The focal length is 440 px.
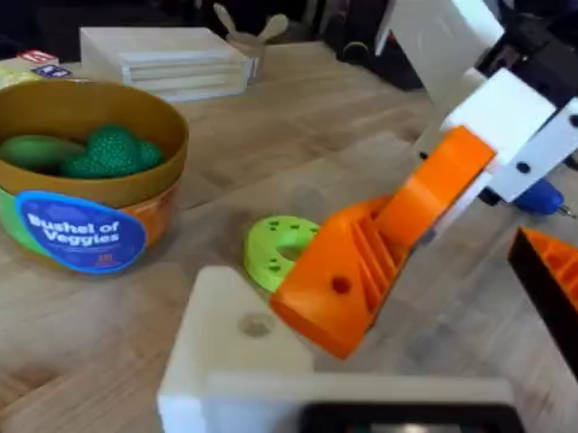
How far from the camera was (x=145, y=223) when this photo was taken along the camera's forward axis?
1.042ft

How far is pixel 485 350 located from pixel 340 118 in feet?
1.332

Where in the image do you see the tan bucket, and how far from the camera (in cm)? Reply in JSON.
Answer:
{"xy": [74, 229], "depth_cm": 29.2}

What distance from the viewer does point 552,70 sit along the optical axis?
20.1 cm

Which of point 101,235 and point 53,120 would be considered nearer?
point 101,235

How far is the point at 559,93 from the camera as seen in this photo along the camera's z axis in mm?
202

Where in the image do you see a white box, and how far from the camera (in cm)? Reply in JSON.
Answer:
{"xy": [164, 60], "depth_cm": 56.1}

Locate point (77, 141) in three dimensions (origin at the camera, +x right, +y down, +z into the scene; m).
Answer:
(-0.179, -0.064, 0.383)

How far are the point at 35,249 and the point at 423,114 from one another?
2.098 ft

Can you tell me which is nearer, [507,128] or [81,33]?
[507,128]

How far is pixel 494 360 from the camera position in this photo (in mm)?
362

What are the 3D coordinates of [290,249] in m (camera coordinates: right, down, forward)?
(0.002, 0.030, 0.400)

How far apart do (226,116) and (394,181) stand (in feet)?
0.771

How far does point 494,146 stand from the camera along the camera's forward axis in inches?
7.24

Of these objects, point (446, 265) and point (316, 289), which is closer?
point (316, 289)

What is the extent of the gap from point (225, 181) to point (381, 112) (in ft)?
1.184

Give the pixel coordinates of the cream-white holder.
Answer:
[230, 337]

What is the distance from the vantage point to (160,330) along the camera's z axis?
314mm

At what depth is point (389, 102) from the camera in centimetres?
76.5

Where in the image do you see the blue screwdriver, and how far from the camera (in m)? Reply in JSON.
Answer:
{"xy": [541, 197], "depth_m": 0.554}

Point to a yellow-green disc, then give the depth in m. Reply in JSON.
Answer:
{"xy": [272, 245], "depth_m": 0.378}

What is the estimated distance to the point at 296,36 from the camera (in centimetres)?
287.8
